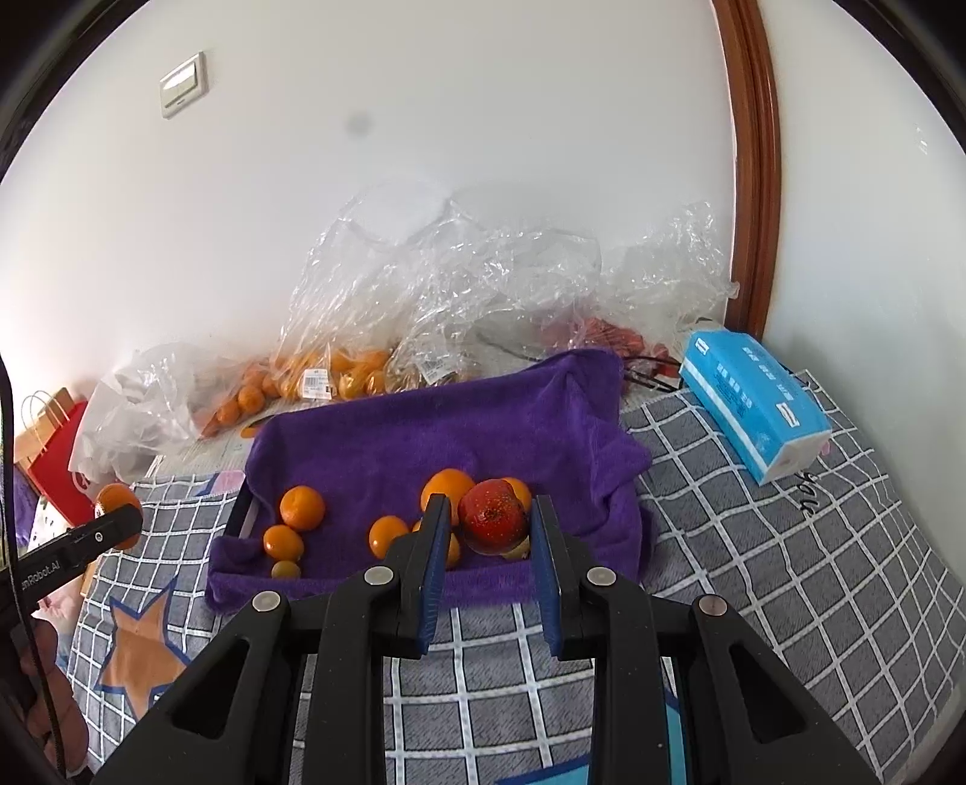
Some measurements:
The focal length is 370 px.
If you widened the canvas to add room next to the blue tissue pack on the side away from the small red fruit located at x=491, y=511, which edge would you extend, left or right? right
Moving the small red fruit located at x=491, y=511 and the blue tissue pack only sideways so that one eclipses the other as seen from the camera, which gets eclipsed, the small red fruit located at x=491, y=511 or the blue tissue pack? the blue tissue pack
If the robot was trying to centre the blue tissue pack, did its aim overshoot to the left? yes
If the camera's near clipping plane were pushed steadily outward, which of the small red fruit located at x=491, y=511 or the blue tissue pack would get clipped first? the small red fruit
